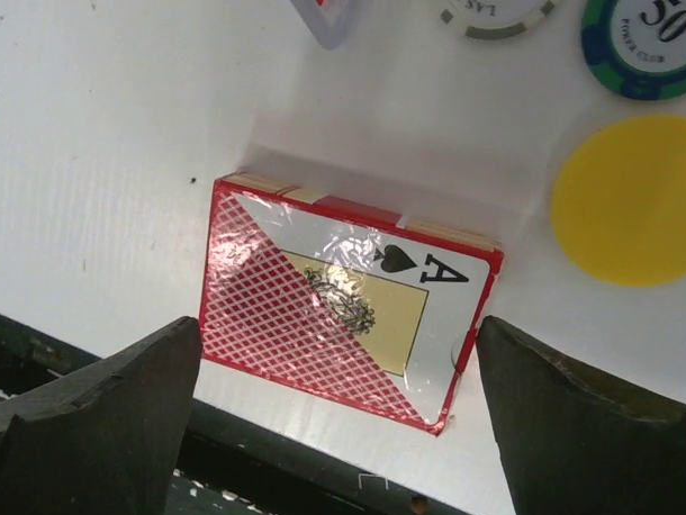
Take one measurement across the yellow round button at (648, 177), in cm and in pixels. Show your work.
Real size: about 4.9 cm
Opposite edges: (648, 116), (648, 286)
Size in the image = 286 - 116 = 170 px
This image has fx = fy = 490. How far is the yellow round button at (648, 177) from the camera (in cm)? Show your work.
Depth = focal length * real size / size in the image = 490 * 4.9 / 170 = 14.1 cm
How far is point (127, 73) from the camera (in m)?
0.164
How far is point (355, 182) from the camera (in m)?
0.159
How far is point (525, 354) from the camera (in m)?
0.111
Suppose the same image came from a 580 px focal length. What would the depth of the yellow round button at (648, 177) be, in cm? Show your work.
Depth = focal length * real size / size in the image = 580 * 4.9 / 170 = 16.7 cm
